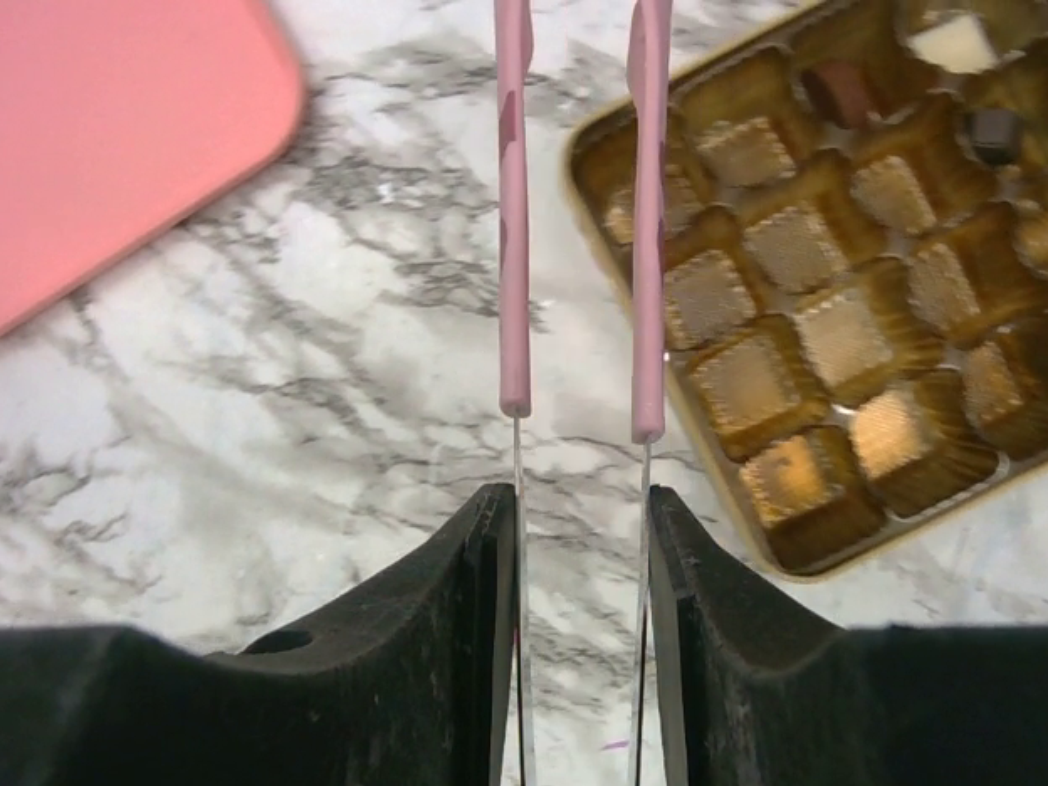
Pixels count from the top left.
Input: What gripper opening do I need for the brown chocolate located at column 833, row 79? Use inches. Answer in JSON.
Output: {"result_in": 0.8}
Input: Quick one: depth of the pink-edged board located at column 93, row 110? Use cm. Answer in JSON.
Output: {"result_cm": 32.0}
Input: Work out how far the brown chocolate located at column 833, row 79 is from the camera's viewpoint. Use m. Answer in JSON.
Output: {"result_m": 0.258}
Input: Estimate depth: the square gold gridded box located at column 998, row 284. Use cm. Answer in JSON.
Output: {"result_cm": 27.3}
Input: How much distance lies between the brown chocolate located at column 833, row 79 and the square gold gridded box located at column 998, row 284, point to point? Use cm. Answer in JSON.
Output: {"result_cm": 9.8}
